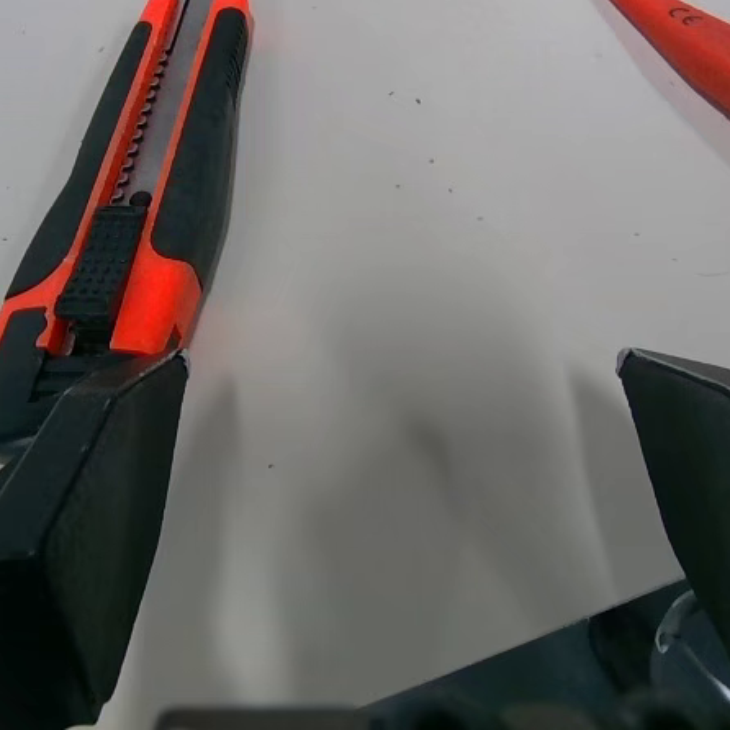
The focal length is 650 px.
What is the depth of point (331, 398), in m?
0.124
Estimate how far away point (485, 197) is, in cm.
14.5
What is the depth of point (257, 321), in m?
0.131
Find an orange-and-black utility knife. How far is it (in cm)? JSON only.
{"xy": [118, 262], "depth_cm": 12.6}
